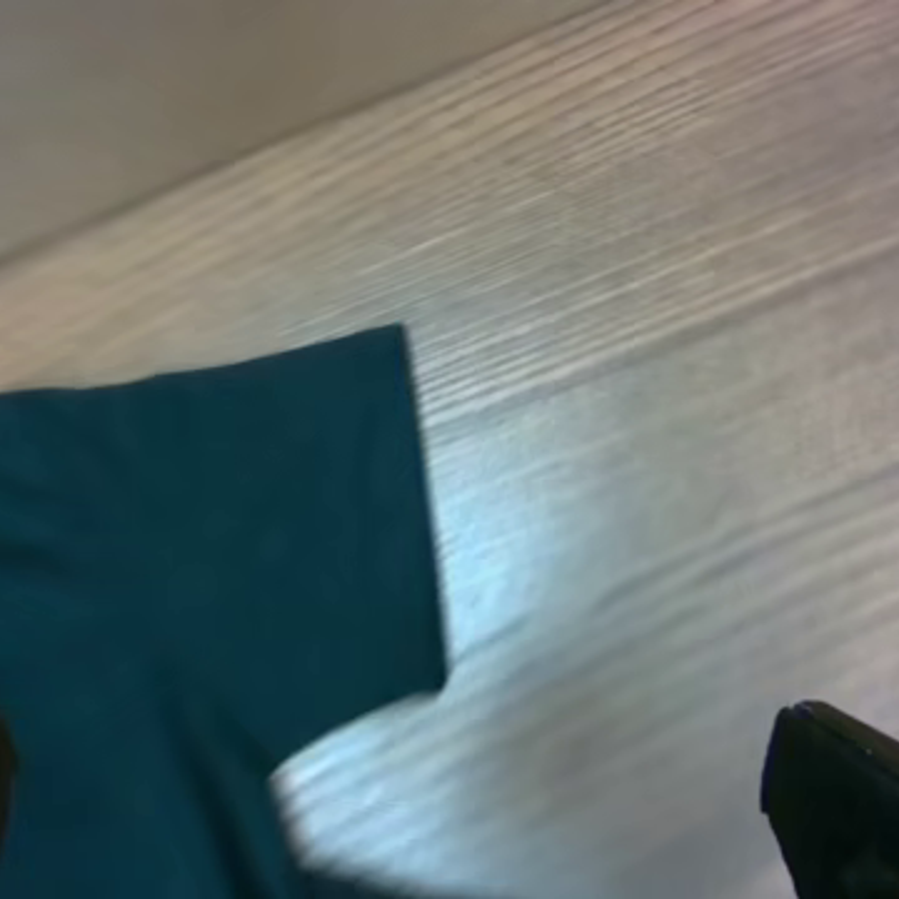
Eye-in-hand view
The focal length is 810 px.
the black fabric at [126, 560] distance along gripper axis: 23.4 centimetres
sideways offset of the black fabric at [126, 560] from fingertips: Left: 11.8 centimetres
